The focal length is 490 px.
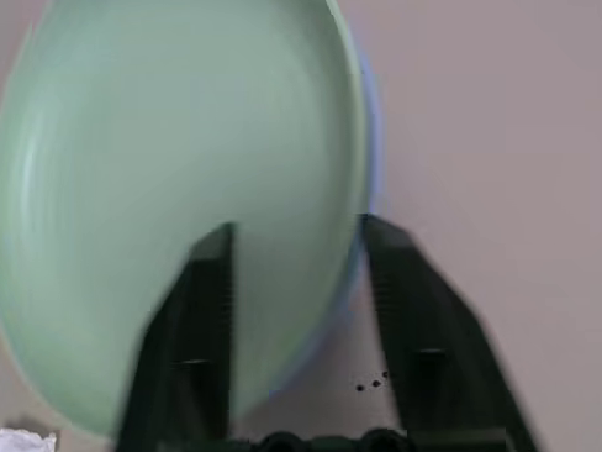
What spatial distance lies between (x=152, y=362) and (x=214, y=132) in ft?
0.408

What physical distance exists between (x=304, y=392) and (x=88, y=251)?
0.106m

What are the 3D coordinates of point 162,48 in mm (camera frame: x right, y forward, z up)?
(-60, 202, 76)

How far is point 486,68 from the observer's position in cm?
16.3

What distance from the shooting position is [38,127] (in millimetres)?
211

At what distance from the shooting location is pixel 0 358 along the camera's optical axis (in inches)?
9.76

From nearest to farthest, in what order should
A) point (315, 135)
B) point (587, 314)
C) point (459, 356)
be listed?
point (459, 356) < point (587, 314) < point (315, 135)

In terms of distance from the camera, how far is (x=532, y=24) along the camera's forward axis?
159mm

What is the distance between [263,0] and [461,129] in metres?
0.090

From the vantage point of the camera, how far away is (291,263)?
170 millimetres

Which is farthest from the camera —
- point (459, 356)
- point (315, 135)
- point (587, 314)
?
point (315, 135)

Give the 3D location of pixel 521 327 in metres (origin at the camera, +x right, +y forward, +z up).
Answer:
(0.067, 0.153, -0.031)

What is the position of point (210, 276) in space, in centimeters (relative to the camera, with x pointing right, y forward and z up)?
(-2.0, 10.5, -1.1)

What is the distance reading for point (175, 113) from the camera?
200 mm

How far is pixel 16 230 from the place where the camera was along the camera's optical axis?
0.694 ft

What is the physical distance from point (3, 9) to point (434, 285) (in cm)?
30.4

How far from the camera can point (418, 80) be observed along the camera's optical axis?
0.172 m

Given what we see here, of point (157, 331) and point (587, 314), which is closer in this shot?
point (157, 331)

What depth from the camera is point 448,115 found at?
0.167 meters

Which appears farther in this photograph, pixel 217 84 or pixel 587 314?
pixel 217 84

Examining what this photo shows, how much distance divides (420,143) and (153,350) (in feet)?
0.391

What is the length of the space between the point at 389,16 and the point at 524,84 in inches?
2.13

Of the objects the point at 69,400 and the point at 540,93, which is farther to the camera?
the point at 69,400
